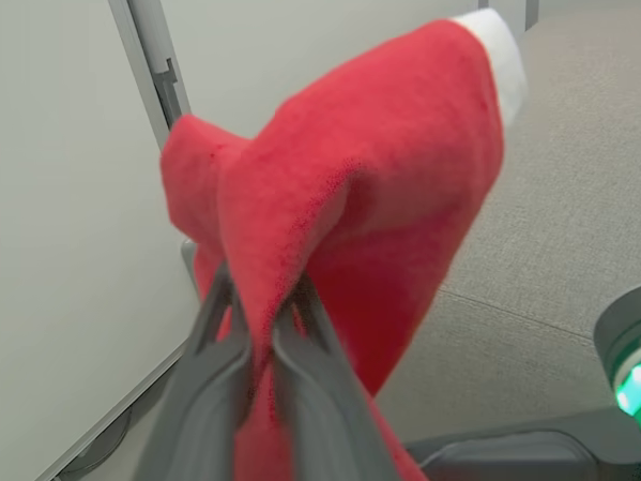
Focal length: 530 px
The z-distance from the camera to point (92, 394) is 71.4 centimetres.
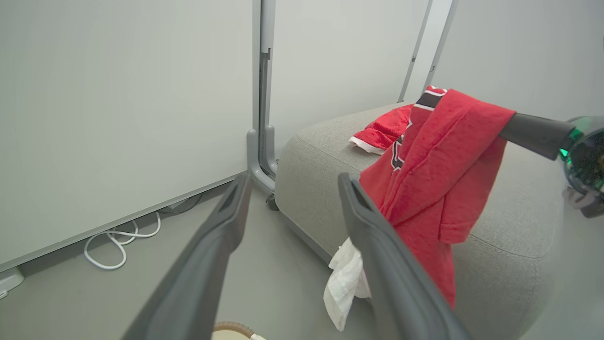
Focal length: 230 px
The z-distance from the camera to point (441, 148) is 17.9 centimetres.
